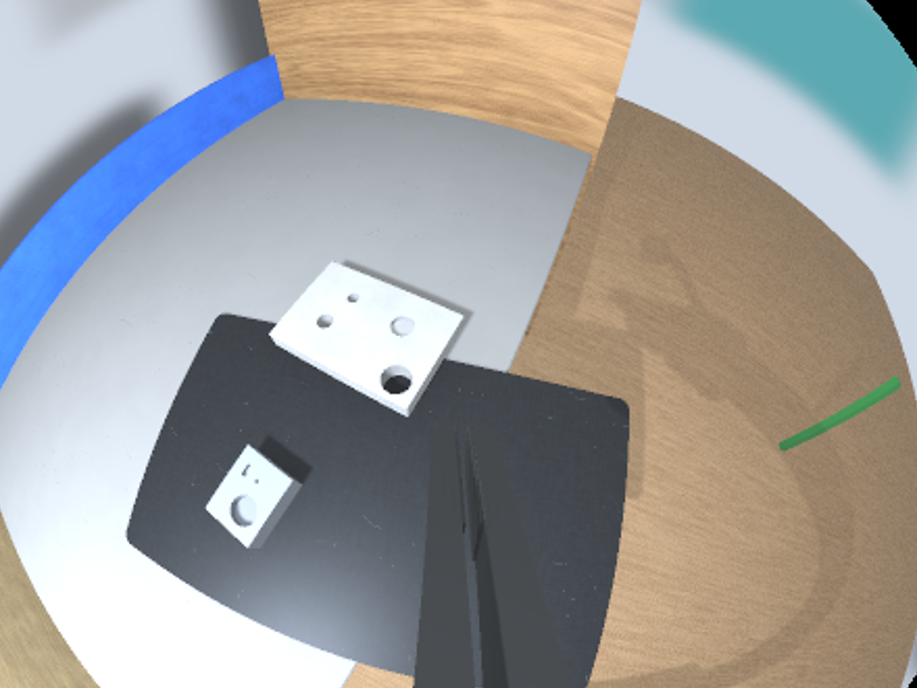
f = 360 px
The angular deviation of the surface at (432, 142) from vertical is 90 deg.
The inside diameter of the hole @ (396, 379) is 31 mm.
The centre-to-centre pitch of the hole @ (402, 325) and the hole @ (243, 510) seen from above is 236 mm.
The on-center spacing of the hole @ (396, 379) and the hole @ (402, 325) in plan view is 60 mm.
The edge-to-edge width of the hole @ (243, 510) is 29 mm.
